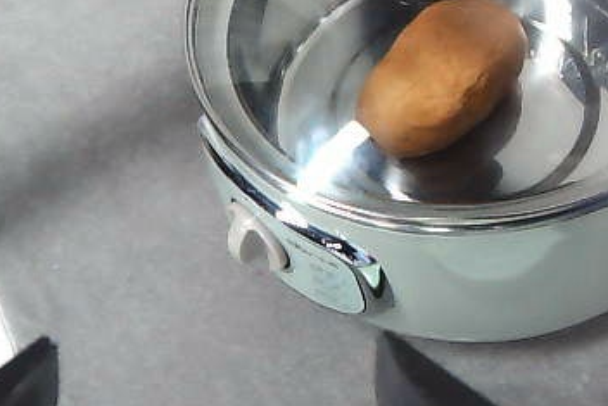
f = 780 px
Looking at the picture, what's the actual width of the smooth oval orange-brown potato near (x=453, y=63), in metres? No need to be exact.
around 0.06 metres
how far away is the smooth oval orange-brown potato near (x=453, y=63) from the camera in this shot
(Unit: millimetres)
around 360 millimetres
